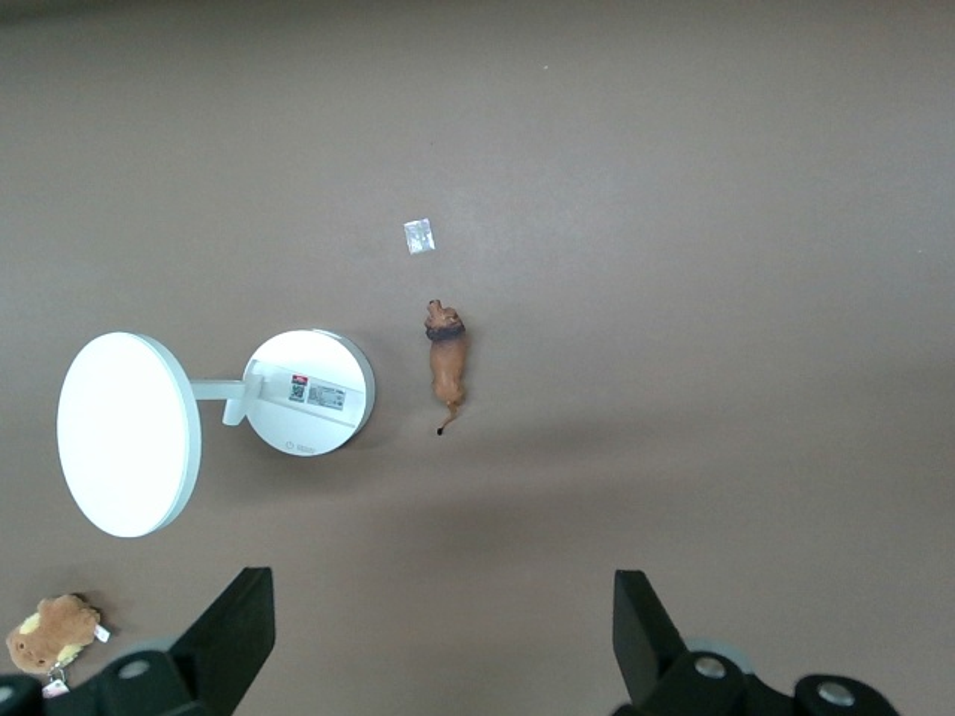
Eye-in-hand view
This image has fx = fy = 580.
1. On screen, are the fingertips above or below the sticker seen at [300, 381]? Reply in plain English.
In the image, the fingertips are below the sticker seen at [300, 381].
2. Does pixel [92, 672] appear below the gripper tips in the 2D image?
Yes.
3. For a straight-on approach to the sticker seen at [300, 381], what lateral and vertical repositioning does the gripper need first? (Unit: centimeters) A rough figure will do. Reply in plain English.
16 cm left and 1 cm up in the gripper's own frame.
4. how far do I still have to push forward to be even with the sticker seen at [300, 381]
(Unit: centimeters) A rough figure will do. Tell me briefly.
Approx. 37 cm.
